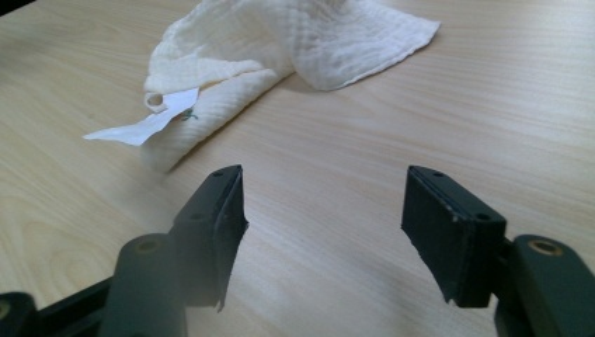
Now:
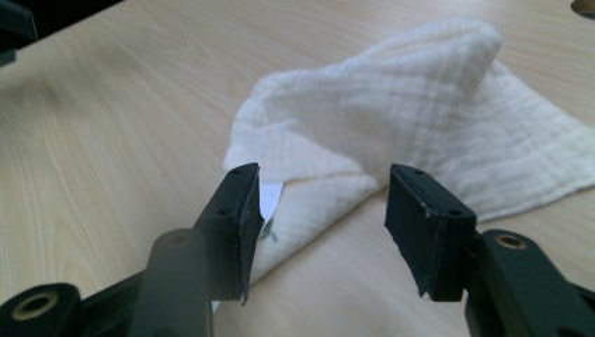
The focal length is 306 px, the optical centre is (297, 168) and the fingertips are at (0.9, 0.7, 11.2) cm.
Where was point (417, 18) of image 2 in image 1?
out of view
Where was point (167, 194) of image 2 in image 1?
[96, 128]
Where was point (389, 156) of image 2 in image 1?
[282, 54]
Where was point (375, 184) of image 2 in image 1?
[274, 74]
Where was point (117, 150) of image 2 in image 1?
[37, 112]
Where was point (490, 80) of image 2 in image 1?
[352, 1]
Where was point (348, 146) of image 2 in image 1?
[249, 55]
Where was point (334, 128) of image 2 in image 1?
[236, 44]
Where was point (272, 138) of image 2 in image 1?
[187, 64]
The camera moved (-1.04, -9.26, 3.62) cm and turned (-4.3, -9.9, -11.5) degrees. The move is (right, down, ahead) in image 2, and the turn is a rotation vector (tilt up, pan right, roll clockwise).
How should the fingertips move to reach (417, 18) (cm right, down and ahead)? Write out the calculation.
Match in image 1: out of view, so can't triangulate
Depth by eye ≈ 29.1 cm
Right of the camera ≈ 11.6 cm
Down from the camera ≈ -14.3 cm
From the fingertips = (right, down, depth) − fingertips = (11.6, -14.3, 29.1) − (0.9, 0.7, 11.2) = (10.7, -15.0, 17.9) cm
If I closed now, would that point be between the fingertips? no
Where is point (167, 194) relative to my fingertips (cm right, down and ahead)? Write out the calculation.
Match in image 1: (96, 128)
Lens distortion: small
With the camera's turn undone = (96, 128) rotated by (4.3, 9.9, 11.5) degrees = (175, 77)
Disparity in y = 77 − 194 = -117 px
Pixels from centre = 77 − 168 = -91 px
Depth = (focal length × move down − pixels from centre × move ahead) / disparity = (306 × (-9.26) − (-91) × 3.62) / (-117) = (-2833.56 − (-329.42)) / (-117) = -2504.14 / (-117) = 21.4 cm
Right of the camera = (x − centre x) × depth / focal length = (167 − 297) × 21.4 / 306 = -9.1 cm
Down from the camera = (y − centre y) × depth / focal length = (194 − 168) × 21.4 / 306 = 1.8 cm
From the fingertips = (right, down, depth) − fingertips = (-9.1, 1.8, 21.4) − (0.9, 0.7, 11.2) = (-10.0, 1.1, 10.2) cm
If I closed now, would that point be between the fingertips? no
